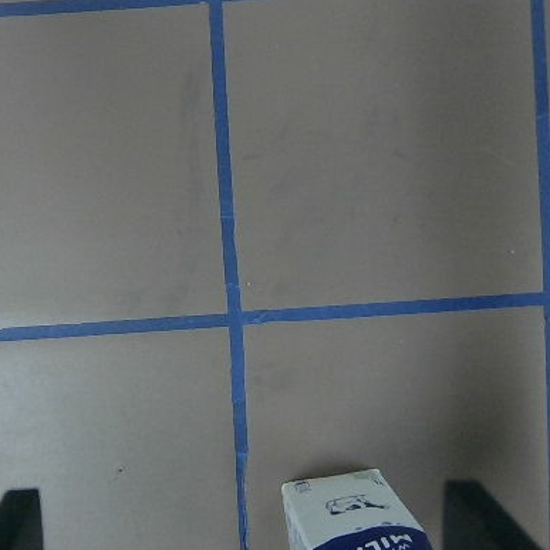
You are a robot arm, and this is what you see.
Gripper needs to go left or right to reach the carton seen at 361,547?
right
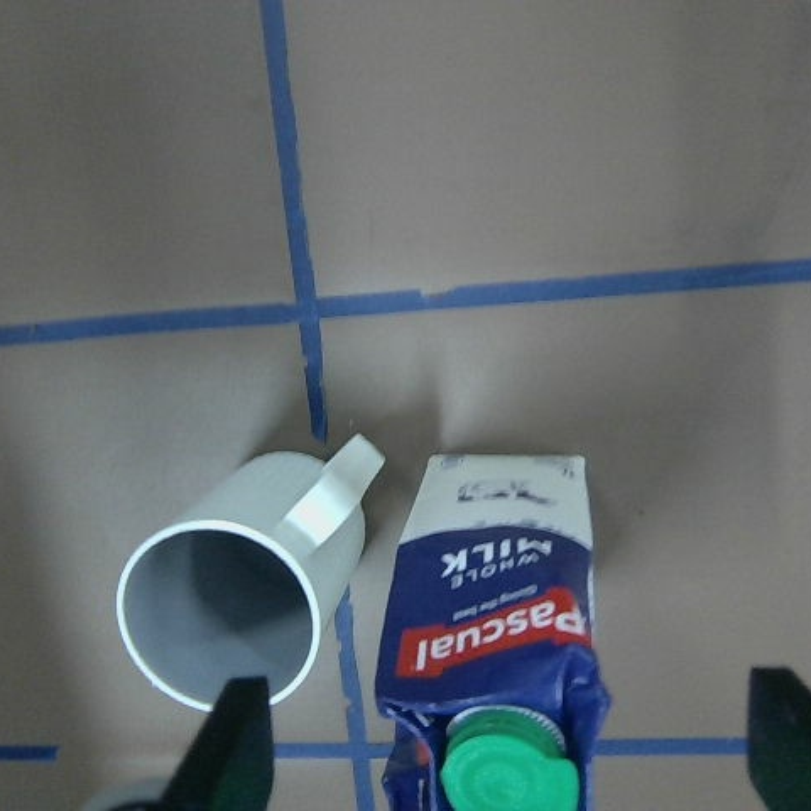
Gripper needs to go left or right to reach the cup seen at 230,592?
left
